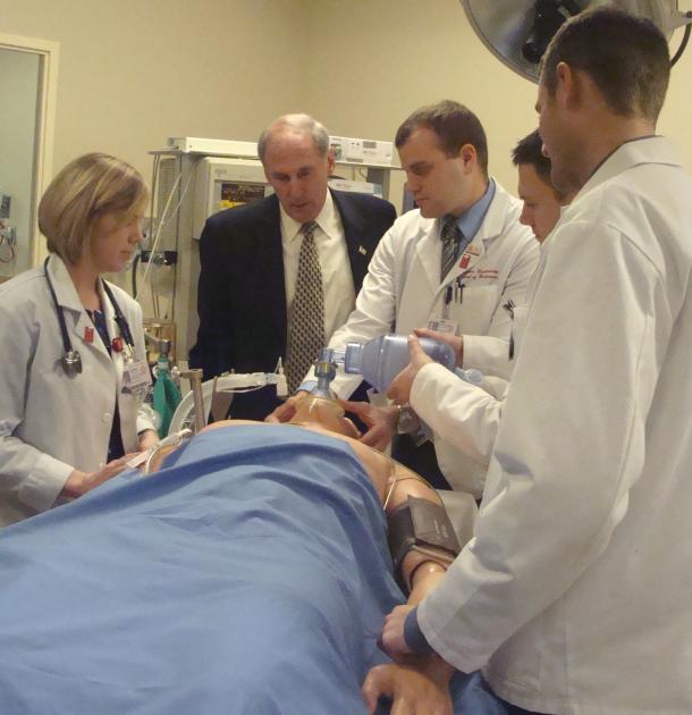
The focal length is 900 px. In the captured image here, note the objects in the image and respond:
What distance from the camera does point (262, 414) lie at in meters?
2.88

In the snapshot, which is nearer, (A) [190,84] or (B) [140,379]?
(B) [140,379]

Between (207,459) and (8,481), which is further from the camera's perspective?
(8,481)

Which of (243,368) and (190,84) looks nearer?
(243,368)

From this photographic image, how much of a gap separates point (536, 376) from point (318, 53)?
183 inches

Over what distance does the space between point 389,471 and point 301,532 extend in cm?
61

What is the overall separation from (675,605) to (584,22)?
784 mm

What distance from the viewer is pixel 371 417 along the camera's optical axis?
2332 mm

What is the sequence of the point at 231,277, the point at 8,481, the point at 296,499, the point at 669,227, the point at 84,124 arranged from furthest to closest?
the point at 84,124 > the point at 231,277 > the point at 8,481 > the point at 296,499 > the point at 669,227

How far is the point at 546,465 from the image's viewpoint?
1.08 meters

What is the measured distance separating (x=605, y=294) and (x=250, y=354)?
196 cm

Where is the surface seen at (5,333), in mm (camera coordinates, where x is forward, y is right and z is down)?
(1970, -749, -54)

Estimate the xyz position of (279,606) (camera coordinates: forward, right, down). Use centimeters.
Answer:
(117, -9, 33)

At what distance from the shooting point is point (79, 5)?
14.5ft

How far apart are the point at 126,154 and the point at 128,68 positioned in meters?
0.44

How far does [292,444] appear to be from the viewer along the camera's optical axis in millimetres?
1685

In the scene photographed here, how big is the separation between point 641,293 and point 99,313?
1.47m

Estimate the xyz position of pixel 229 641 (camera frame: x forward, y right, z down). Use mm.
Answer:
(1083, -140, 343)

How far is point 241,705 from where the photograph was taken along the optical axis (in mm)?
980

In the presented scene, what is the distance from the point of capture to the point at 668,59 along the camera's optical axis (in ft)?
4.02

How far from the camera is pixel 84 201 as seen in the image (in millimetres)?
2078

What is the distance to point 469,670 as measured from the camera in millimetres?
1194

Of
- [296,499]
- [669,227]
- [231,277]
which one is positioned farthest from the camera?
[231,277]
